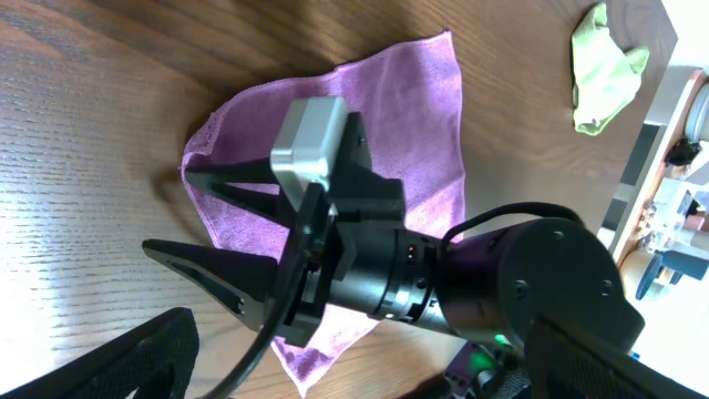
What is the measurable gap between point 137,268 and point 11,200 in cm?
7.8

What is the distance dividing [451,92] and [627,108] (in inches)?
24.27

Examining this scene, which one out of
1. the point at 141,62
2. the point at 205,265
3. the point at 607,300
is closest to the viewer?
the point at 607,300

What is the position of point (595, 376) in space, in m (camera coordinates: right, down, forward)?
(0.045, 0.033, 0.067)

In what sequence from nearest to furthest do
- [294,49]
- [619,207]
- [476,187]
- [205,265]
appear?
[205,265] < [294,49] < [476,187] < [619,207]

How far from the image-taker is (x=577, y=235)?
0.14 meters

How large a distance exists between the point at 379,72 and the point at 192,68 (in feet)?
0.51

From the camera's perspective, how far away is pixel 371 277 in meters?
0.20

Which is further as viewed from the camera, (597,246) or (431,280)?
(431,280)

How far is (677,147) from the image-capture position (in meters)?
1.11

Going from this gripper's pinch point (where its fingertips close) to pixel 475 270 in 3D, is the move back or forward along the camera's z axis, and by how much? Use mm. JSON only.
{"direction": "forward", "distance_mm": 54}

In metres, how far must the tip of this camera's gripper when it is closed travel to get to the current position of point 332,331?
0.31

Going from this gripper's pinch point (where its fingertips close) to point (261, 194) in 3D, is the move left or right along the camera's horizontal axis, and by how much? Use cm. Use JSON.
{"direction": "left", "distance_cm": 6.3}

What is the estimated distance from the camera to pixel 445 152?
40.9 centimetres

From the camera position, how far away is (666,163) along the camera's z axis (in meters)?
1.12

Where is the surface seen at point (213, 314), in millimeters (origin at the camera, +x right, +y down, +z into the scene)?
(-117, 93, 290)

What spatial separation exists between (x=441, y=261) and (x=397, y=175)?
0.19 m

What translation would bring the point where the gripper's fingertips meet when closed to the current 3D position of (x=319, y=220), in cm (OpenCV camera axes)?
(-1.4, -2.6, 4.7)

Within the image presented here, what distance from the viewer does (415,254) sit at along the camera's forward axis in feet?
0.66

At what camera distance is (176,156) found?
23.4cm

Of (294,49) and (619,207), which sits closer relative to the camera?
(294,49)

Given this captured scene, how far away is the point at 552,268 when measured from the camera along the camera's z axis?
0.451 feet

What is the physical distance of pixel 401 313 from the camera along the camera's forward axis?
0.20 metres

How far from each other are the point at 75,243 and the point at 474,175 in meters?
0.41

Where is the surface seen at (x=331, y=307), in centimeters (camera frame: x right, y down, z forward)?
(-2.7, 11.2, 37.6)

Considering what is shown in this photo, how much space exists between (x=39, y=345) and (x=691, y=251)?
190.0 cm
